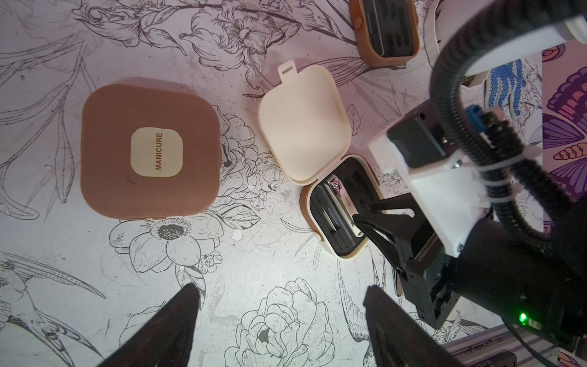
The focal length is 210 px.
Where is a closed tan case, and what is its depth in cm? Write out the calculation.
Position in the image: (149, 152)
Edge pixels: (150, 217), (152, 89)
Apparent span = √((152 - 150)² + (217 - 89)²) = 128 px
True span ≈ 10.7 cm
Depth = focal length × true span / apparent span = 210 × 10.7 / 128 = 17.6 cm
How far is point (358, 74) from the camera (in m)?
0.30
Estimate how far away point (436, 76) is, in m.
0.08
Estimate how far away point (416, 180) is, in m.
0.14
